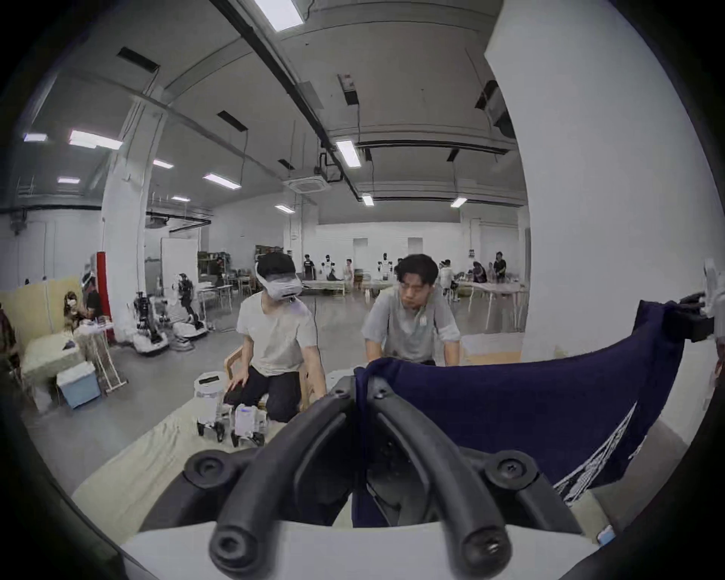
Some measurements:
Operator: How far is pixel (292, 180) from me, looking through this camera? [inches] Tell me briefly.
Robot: In camera coordinates, pixel (292, 180) has a depth of 182.3 inches.
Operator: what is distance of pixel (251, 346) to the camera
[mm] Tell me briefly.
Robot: The range from the camera to pixel (251, 346) is 1177 millimeters.
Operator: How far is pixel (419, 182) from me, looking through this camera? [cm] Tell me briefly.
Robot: The camera sees pixel (419, 182) at a depth of 754.7 centimeters.
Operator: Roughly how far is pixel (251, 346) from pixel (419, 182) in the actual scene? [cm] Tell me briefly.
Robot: The Euclidean distance from pixel (251, 346) to pixel (419, 182) measures 836.0 centimeters.
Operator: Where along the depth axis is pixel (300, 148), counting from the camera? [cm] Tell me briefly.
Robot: The depth of pixel (300, 148) is 562.8 centimeters.
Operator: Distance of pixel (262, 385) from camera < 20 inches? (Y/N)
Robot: N
